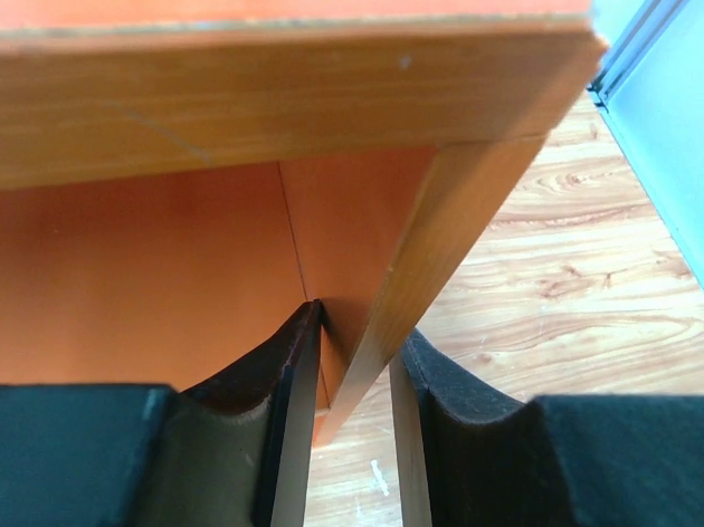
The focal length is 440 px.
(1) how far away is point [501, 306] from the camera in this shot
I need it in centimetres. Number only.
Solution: 40.8
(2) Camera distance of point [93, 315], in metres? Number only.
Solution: 0.169
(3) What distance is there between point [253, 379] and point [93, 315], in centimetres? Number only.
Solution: 11.6
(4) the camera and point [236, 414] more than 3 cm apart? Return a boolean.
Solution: True
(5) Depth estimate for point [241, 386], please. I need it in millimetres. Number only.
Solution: 81
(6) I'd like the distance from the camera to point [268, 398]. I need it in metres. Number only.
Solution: 0.074
